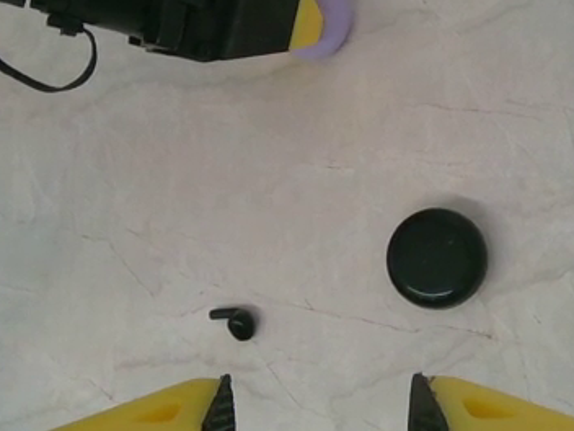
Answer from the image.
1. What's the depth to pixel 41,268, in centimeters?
It's 46.9 cm away.
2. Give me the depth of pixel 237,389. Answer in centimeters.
Roughly 36.5 cm.
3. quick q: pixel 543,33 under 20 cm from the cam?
No.
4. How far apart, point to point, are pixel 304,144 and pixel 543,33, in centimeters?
Somewhere around 14.6 cm.
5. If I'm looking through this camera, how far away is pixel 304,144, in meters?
Maybe 0.381 m.
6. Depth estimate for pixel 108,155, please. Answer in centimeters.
Depth: 46.3 cm.
